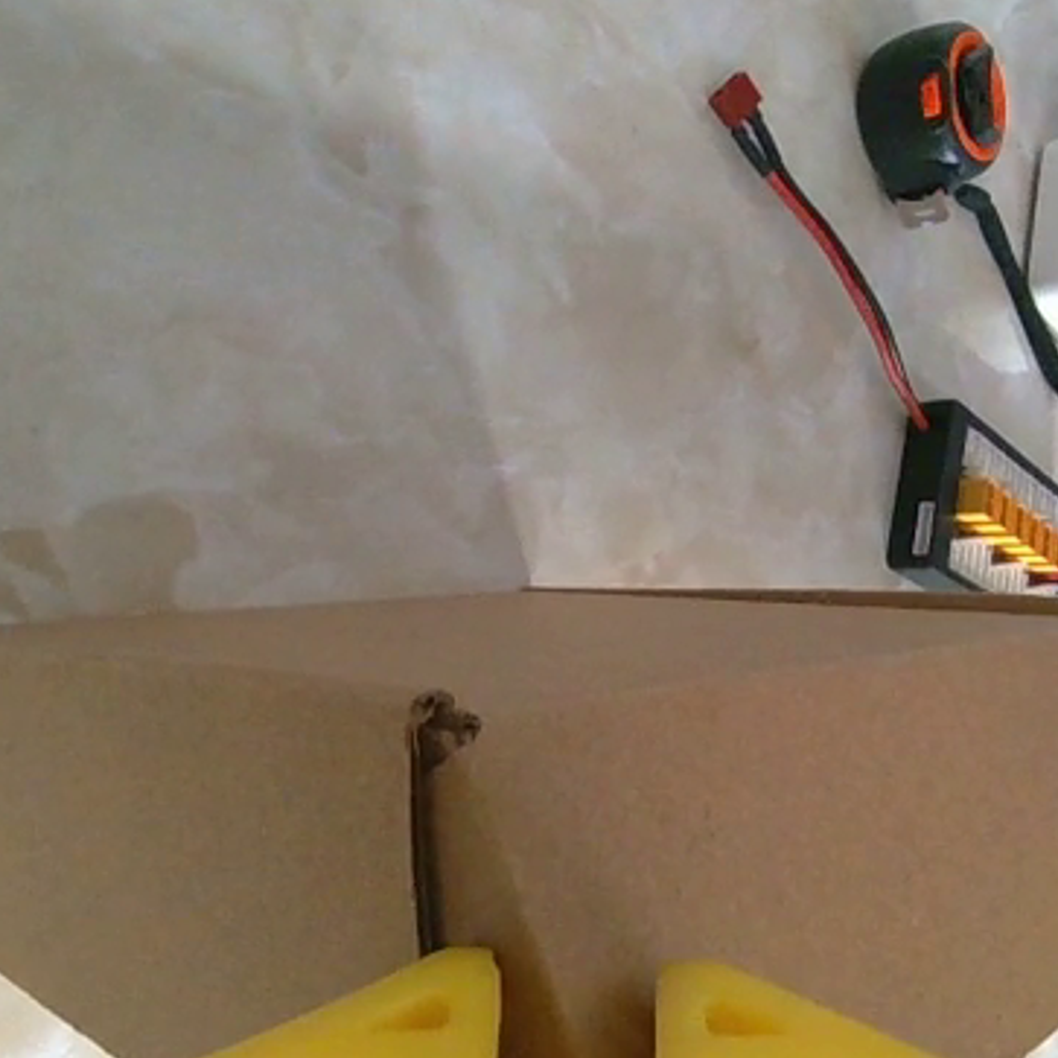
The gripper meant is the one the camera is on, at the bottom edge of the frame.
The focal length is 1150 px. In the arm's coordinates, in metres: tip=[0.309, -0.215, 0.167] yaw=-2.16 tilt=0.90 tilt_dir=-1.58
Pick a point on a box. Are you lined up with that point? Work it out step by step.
Box: at (820, 797)
Where the gripper would land, going straight down: (576, 1019)
Error right in the image ≈ 0.040 m
Error up in the image ≈ 0.012 m
Image right, in the arm's axes = (cos(yaw), sin(yaw)) = (cos(-2.16), sin(-2.16)) = (-0.556, -0.831)
Image up, in the arm's axes = (-sin(yaw), cos(yaw)) = (0.831, -0.556)
Move = error right * image right + error up * image up = 0.040 * (-0.556, -0.831) + 0.012 * (0.831, -0.556) = (-0.012, -0.040) m
Target = tip + move = (0.309, -0.215) + (-0.012, -0.040) = (0.297, -0.255) m
Length of the move = sqrt((-0.012)^2 + (-0.040)^2) = 0.042 m
Lined up (within 0.02 m)? 0.042 >= 0.02, so no
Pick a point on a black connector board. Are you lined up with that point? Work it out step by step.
Black connector board: at (986, 505)
Where the gripper would land, going straight down: (576, 1019)
Error right in the image ≈ 0.355 m
Error up in the image ≈ 0.068 m
Image right, in the arm's axes = (cos(yaw), sin(yaw)) = (cos(-2.16), sin(-2.16)) = (-0.556, -0.831)
Image up, in the arm's axes = (-sin(yaw), cos(yaw)) = (0.831, -0.556)
Move = error right * image right + error up * image up = 0.355 * (-0.556, -0.831) + 0.068 * (0.831, -0.556) = (-0.141, -0.333) m
Target = tip + move = (0.309, -0.215) + (-0.141, -0.333) = (0.168, -0.548) m
Length of the move = sqrt((-0.141)^2 + (-0.333)^2) = 0.362 m
Lined up (within 0.02 m)? 0.362 >= 0.02, so no
